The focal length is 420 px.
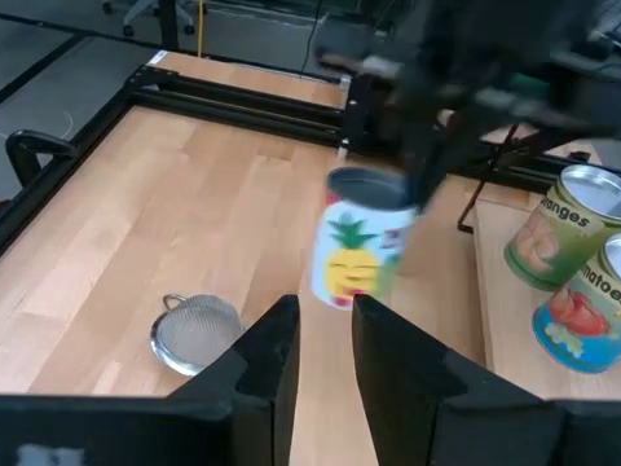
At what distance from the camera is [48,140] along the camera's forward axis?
46.3 centimetres

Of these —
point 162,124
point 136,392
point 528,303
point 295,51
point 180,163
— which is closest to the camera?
point 136,392

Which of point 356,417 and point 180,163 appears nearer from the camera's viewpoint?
point 356,417

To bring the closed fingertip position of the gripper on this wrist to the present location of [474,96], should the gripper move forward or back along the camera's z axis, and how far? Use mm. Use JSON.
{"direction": "forward", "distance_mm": 137}

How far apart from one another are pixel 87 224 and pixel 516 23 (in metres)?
0.417

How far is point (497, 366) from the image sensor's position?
0.347m

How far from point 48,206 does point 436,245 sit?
0.440 metres

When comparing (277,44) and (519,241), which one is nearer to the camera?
(519,241)

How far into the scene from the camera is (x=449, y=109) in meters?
0.260

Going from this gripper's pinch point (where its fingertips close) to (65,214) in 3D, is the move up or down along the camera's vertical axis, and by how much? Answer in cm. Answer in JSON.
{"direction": "up", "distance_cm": 4.1}

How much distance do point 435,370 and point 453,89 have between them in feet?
0.714

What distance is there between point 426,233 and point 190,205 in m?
0.279

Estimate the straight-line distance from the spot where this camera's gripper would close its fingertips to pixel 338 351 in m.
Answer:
0.286

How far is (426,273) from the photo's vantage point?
464 mm

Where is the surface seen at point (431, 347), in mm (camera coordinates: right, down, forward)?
(22, 21, 76)

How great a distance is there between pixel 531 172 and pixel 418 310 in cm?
29.7

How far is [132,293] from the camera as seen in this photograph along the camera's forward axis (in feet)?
1.269

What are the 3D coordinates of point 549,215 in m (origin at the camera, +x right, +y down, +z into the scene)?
(0.208, -0.015, 0.377)

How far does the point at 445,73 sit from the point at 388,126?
1.057ft

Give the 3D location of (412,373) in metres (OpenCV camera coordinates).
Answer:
(0.016, 0.022, 0.067)

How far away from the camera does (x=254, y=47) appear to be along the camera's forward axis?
2587 mm

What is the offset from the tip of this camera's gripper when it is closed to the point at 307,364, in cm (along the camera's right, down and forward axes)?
(-0.6, 9.6, 25.9)

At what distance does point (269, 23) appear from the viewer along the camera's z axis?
9.424 feet

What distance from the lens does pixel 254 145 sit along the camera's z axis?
1.877ft

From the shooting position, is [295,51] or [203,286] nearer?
[203,286]

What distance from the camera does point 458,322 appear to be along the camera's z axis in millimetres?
425

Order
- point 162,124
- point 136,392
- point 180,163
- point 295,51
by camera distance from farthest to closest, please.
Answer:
point 295,51
point 162,124
point 180,163
point 136,392
